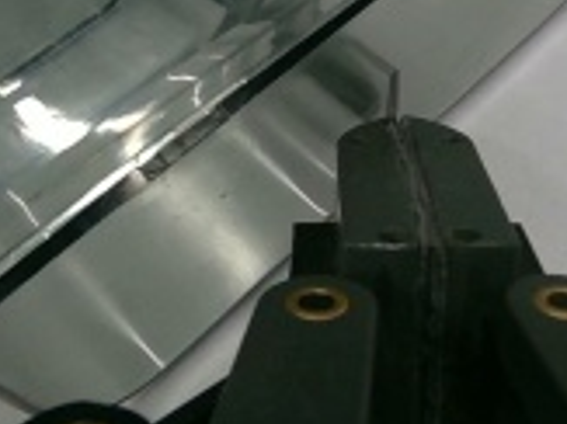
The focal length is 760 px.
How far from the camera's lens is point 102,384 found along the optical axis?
0.319 feet

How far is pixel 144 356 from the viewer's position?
9.9 centimetres

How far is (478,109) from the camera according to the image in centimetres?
12.4

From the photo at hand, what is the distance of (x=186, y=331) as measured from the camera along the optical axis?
0.102 m

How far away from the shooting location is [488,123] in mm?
123

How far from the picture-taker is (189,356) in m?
0.104

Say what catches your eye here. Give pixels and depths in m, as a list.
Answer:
- end wall (502, 12): 0.104 m
